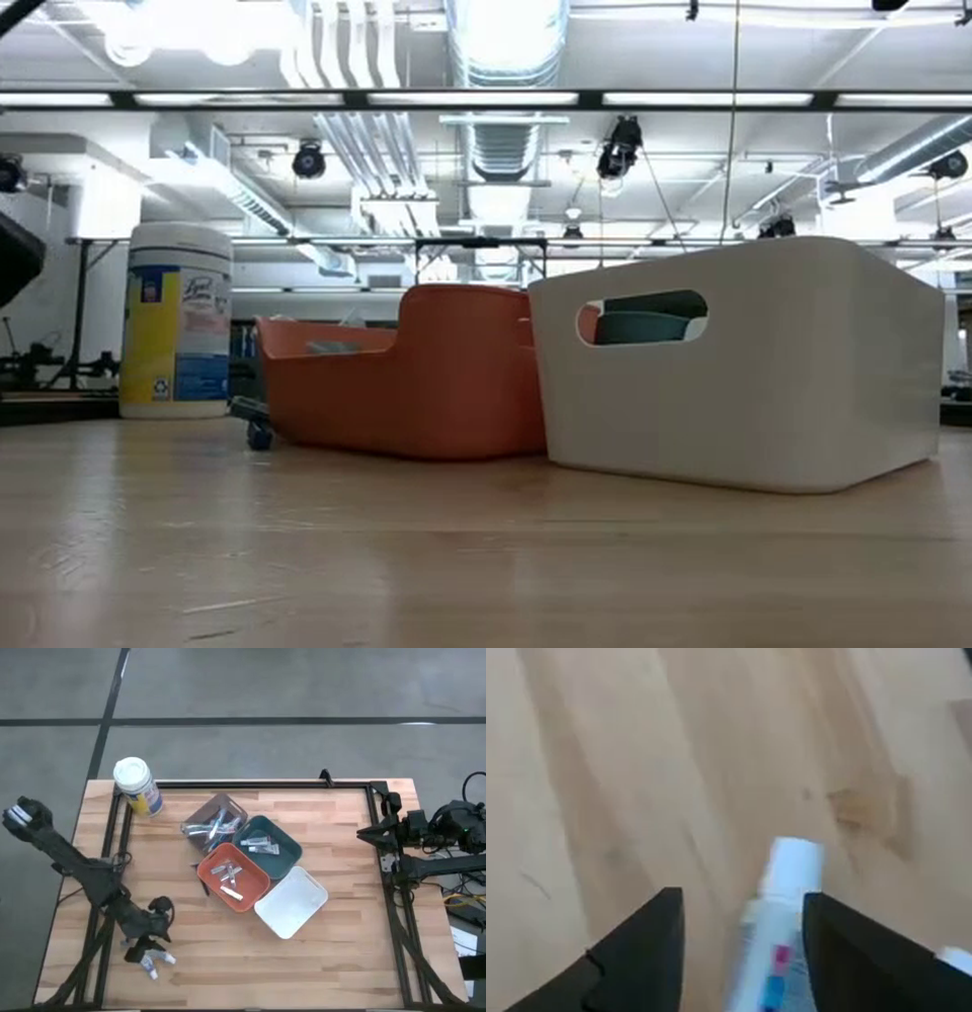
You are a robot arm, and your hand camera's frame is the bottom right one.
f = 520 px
What's the camera depth reading for the spot at pixel (x=584, y=773)?
Around 6.0 inches.

What's the camera depth reading for the spot at pixel (x=908, y=677)?
Around 8.4 inches.

What's the camera depth reading for the spot at pixel (x=836, y=956)?
Around 3.5 inches.

What's the camera depth reading for the spot at pixel (x=946, y=863)?
Around 7.7 inches.

What's the camera depth reading for the spot at pixel (x=648, y=802)?
Around 6.2 inches.

What's the camera depth reading for the spot at pixel (x=560, y=933)?
Around 5.4 inches.

Let me check the distance from the spot at pixel (x=648, y=802) to the spot at pixel (x=836, y=956).
roughly 3.4 inches

i need the depth for the spot at pixel (x=706, y=868)
6.3 inches.

